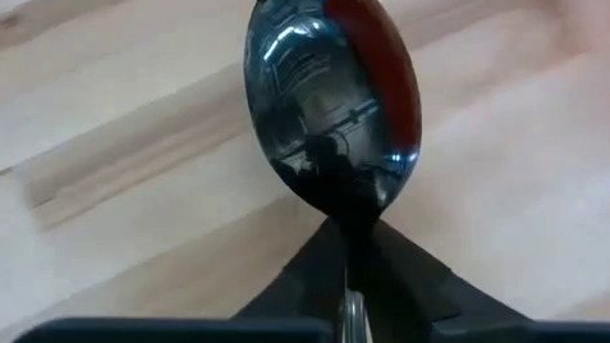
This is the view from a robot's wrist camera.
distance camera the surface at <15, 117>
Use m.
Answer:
0.124m
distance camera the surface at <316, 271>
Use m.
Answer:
0.073m
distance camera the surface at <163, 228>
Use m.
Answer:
0.128m
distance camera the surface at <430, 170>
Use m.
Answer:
0.134m
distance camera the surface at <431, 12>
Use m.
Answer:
0.133m
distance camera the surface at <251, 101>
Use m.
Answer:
0.100m
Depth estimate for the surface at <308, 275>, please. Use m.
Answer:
0.072m
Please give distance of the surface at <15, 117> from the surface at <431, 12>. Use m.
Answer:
0.134m
